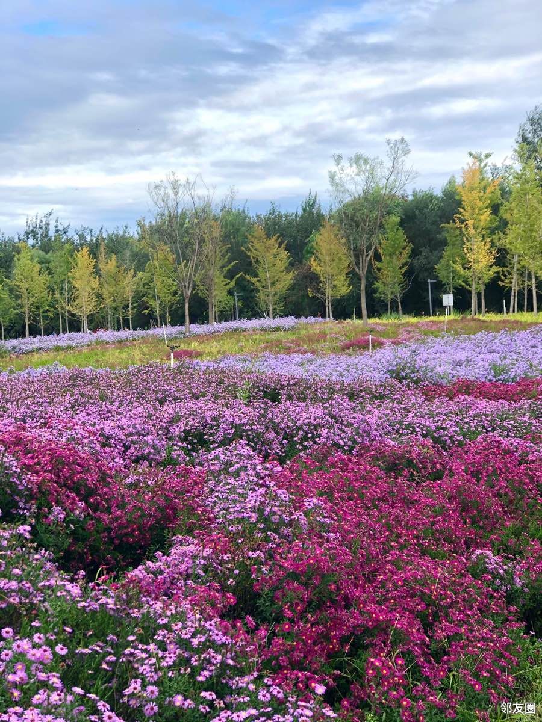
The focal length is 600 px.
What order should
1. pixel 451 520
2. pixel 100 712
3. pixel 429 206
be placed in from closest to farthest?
pixel 100 712 → pixel 451 520 → pixel 429 206

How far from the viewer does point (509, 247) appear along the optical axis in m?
33.8

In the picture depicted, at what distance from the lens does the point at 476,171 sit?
116ft

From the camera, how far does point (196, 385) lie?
9.53 meters

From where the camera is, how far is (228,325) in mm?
33250

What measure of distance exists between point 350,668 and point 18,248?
6629 centimetres

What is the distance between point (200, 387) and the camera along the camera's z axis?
941 cm

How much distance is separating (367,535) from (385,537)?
149 mm

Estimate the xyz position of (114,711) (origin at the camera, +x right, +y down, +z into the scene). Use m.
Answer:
(-0.60, 1.36, 2.30)

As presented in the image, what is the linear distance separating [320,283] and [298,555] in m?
43.1

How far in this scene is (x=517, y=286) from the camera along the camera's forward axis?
37562 millimetres

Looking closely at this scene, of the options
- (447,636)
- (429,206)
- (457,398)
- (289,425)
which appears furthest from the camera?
(429,206)

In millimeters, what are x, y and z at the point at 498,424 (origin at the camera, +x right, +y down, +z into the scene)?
(2795, 779, 7309)

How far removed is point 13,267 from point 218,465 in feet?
191

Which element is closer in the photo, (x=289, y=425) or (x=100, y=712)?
(x=100, y=712)

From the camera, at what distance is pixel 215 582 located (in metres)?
3.49

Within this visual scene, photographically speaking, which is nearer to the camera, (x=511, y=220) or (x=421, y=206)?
(x=511, y=220)

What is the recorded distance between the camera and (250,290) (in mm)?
53156

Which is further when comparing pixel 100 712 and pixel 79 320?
pixel 79 320

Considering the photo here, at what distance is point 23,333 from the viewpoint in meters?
55.8

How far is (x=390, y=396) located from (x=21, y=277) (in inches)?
1577

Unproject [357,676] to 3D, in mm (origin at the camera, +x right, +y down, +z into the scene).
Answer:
(470, 1720, 3244)

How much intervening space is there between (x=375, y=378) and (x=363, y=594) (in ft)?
24.7
